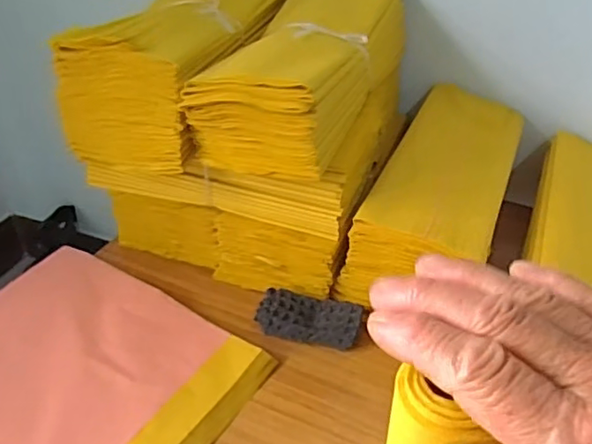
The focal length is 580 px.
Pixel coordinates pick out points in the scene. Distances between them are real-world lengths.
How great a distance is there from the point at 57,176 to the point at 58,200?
0.181 feet

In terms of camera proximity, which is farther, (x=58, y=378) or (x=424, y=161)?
(x=424, y=161)

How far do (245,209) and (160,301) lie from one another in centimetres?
13.9

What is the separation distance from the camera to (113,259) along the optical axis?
712 mm

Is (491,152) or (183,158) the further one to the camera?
(491,152)

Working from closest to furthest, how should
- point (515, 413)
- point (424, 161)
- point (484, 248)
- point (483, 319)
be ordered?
point (515, 413), point (483, 319), point (484, 248), point (424, 161)

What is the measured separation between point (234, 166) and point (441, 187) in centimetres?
22.1

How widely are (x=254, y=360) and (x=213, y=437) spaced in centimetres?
8.4

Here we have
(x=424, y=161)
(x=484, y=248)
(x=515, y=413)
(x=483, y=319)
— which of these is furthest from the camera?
(x=424, y=161)

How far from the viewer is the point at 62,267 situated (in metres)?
0.695

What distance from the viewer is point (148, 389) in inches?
22.18

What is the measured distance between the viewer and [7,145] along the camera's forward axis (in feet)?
4.128

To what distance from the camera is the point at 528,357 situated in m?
0.181

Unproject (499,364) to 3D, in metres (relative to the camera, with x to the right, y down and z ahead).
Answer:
(0.061, 0.043, 0.175)

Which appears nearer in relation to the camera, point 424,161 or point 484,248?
point 484,248

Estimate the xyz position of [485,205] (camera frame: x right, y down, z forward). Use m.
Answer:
(0.202, -0.018, 0.615)

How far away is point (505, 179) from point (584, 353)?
0.523m

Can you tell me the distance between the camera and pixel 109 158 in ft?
2.062

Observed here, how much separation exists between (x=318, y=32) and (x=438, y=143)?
0.635ft

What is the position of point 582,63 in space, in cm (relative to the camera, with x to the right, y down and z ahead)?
(79.5, -43.8, 158.5)

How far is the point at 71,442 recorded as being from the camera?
1.729 ft

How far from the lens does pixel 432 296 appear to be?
8.04 inches

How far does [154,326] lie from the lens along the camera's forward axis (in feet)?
2.046
